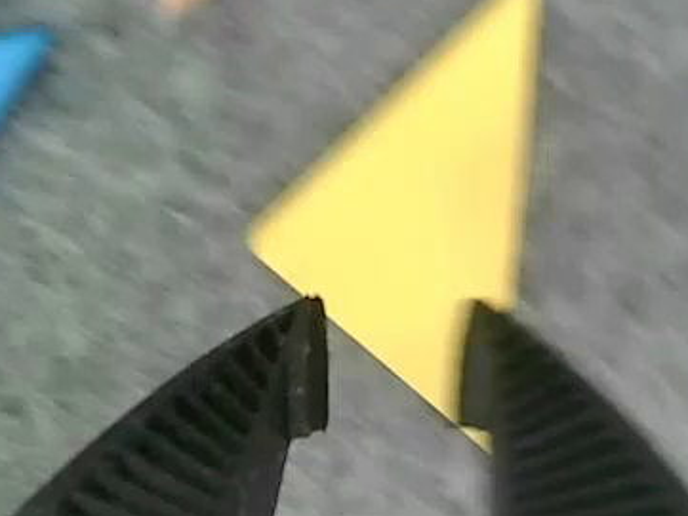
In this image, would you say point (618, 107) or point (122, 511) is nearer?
point (122, 511)

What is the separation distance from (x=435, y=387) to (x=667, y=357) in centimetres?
5.2

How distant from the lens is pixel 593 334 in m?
0.187

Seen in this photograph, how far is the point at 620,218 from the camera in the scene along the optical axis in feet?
0.571

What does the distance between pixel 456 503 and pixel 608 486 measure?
0.386 feet

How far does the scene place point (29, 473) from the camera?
0.189 meters

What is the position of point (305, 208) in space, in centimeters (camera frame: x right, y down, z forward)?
(-0.7, -1.0, 16.8)

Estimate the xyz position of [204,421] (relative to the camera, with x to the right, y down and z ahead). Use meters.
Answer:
(-0.016, 0.019, 0.103)

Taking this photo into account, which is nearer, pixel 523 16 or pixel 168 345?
pixel 523 16

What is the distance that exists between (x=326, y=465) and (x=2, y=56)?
111mm

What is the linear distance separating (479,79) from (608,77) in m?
0.025

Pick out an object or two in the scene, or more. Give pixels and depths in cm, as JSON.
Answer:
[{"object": "yellow triangle", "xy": [422, 183], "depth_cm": 16.7}]

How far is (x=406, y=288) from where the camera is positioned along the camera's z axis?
0.177m

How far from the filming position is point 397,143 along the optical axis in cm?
16.3

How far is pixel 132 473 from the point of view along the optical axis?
9.4cm

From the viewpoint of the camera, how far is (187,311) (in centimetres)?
17.5

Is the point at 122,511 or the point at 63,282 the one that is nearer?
the point at 122,511

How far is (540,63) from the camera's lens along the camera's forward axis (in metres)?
0.157
